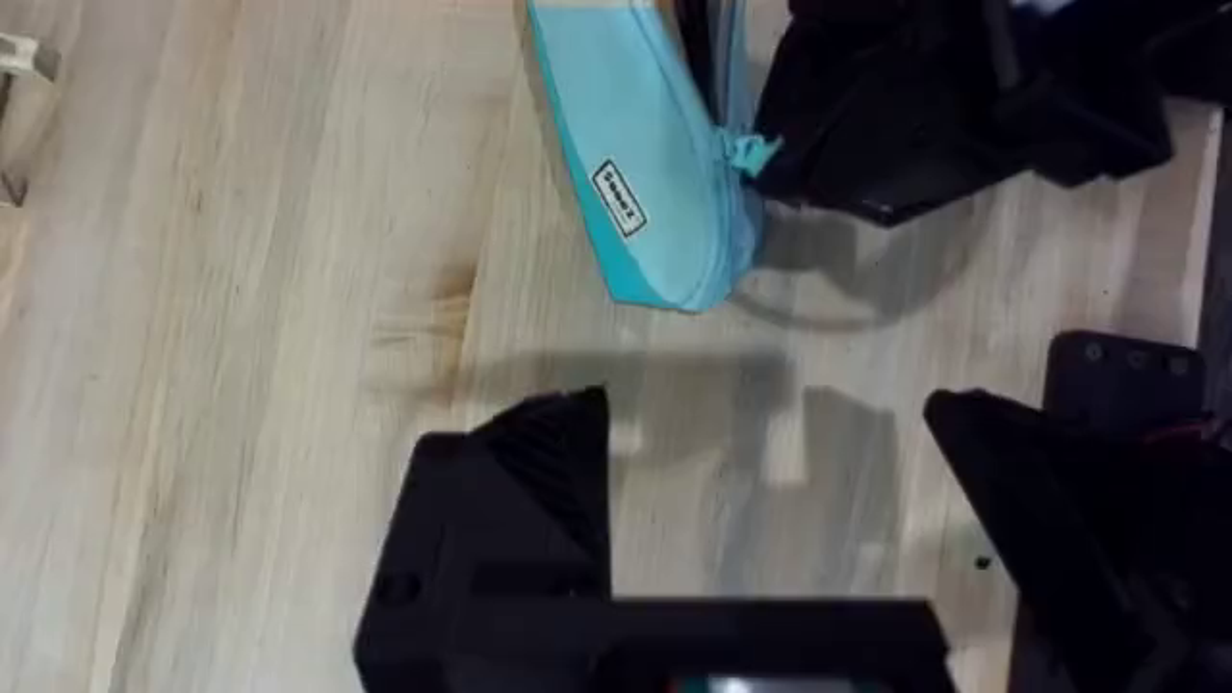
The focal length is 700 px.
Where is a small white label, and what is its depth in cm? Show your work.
Location: (618, 195)
Opposite edges: (601, 168), (636, 230)
Apparent size = √((636 − 601)² + (230 − 168)²) = 71 px
True size ≈ 3.2 cm
Distance from the camera = focal length × true size / apparent size = 700 × 3.2 / 71 = 31.5 cm
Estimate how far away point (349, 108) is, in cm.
35.9
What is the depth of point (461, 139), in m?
0.36
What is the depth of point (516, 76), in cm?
36.0
